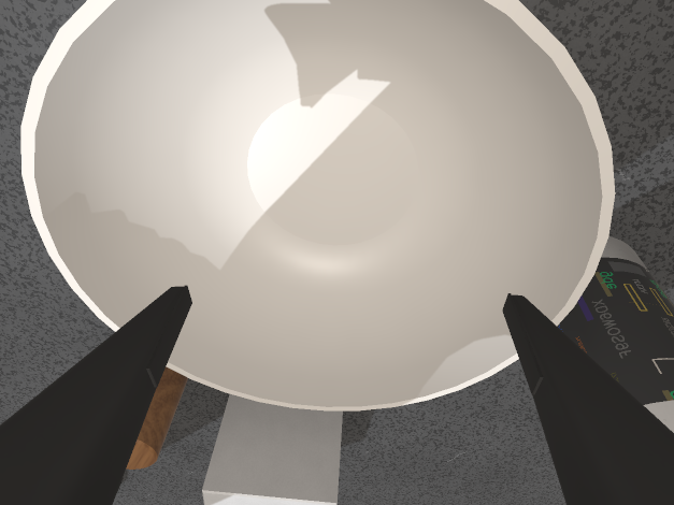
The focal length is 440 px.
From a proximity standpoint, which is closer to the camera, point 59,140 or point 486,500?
point 59,140

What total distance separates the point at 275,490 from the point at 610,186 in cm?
21.1

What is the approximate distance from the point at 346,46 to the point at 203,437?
0.914 feet

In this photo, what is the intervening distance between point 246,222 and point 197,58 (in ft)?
0.23

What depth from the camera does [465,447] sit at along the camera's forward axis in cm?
29.8

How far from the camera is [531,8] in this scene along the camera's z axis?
5.01 inches

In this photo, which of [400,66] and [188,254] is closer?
[400,66]

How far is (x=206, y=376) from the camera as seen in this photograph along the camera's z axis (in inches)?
6.69

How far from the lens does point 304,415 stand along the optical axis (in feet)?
0.86

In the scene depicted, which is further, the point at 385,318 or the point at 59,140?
the point at 385,318

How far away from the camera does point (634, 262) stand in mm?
166

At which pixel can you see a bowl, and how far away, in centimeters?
(319, 183), 16.6 centimeters

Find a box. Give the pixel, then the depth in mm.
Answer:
(274, 458), 241 mm

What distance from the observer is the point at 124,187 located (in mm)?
144

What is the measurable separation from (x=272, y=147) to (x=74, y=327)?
0.526 ft

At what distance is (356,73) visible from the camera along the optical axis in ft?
0.45

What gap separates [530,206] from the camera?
5.42 inches

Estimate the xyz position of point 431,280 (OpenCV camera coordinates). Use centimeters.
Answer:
(3.9, 1.2, 17.7)

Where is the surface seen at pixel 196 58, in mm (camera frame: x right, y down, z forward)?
(-40, -55, 125)
